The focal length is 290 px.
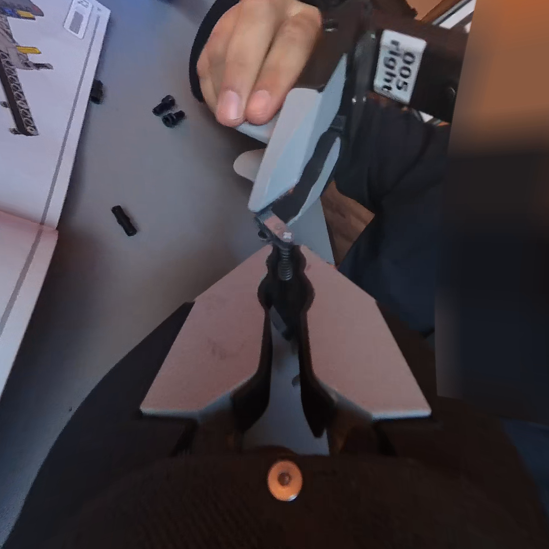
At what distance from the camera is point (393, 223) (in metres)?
0.328

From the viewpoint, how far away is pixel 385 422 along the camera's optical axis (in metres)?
0.062

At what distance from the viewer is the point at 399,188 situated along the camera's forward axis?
13.48 inches

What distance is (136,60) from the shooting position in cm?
22.5

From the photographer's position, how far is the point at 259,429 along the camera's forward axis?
6.34 inches

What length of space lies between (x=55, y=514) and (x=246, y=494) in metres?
0.032

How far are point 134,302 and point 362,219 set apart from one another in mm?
2360

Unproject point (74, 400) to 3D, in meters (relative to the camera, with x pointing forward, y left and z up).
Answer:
(0.113, 0.073, -0.047)

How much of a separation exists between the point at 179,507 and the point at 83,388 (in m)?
0.090

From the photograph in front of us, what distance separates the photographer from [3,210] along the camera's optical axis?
0.120 m

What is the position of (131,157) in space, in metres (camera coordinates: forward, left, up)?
(0.181, 0.084, 0.070)

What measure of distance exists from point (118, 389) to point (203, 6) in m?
0.448

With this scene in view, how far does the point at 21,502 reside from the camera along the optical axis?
0.093 meters

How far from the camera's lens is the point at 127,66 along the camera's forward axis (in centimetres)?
21.4

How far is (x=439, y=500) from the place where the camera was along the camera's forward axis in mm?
46

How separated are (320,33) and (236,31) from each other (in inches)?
1.70

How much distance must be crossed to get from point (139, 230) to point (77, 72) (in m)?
0.104

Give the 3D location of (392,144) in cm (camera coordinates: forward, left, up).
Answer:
(34.4, -14.3, 15.5)
